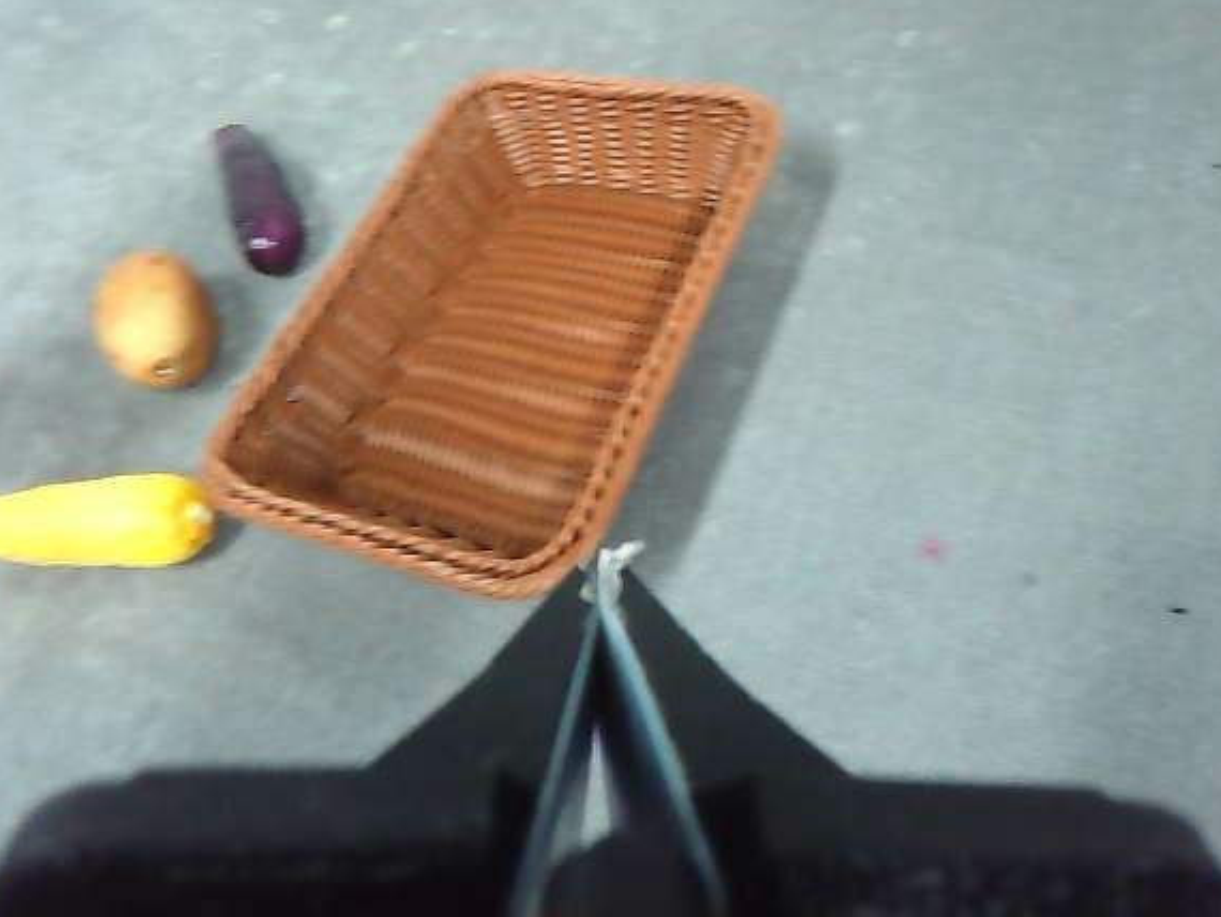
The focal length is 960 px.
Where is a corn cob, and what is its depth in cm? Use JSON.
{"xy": [95, 523], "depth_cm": 44.1}
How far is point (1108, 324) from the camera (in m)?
0.44
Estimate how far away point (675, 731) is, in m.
0.09
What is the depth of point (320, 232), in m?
0.58
